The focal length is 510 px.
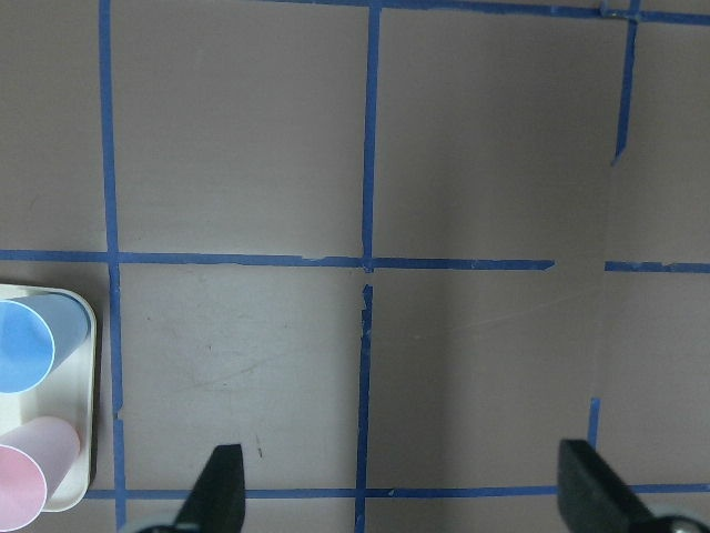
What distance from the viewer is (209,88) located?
1.532ft

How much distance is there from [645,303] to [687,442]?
162mm

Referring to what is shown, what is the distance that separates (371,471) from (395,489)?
0.033 m

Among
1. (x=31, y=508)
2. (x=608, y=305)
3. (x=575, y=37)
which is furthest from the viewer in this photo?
(x=608, y=305)

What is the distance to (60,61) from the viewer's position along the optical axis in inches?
17.95

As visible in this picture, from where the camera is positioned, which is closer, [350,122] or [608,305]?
[350,122]

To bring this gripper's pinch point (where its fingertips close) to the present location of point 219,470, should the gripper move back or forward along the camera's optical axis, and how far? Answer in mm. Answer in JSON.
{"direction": "back", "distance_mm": 31}

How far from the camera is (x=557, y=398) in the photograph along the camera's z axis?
0.529 metres

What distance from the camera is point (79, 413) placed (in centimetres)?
49.5

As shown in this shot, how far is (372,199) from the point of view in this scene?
49.0 cm

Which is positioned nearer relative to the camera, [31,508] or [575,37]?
[31,508]

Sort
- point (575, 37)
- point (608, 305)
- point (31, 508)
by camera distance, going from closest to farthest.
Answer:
point (31, 508) → point (575, 37) → point (608, 305)

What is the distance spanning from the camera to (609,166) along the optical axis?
500 millimetres

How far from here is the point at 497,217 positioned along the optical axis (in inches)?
19.65

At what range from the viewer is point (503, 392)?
1.719 feet

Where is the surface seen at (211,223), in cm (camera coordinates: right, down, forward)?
(-13.8, -4.2, 48.3)

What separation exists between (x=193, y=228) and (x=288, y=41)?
0.629ft

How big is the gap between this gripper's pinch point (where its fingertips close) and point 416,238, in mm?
351

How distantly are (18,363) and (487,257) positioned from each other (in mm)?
435

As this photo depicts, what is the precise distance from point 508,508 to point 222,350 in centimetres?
34.0

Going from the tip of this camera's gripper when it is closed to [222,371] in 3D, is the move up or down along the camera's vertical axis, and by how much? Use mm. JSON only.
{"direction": "down", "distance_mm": 43}

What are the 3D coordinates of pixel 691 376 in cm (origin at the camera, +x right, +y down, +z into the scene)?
(34.8, 11.3, 53.5)

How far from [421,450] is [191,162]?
0.362m

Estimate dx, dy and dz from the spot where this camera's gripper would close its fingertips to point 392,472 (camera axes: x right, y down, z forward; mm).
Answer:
(23, 152, 368)

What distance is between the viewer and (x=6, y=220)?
47.1 cm

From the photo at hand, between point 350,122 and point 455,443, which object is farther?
point 455,443

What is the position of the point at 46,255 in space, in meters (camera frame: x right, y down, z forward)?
(-0.290, -0.012, 0.478)
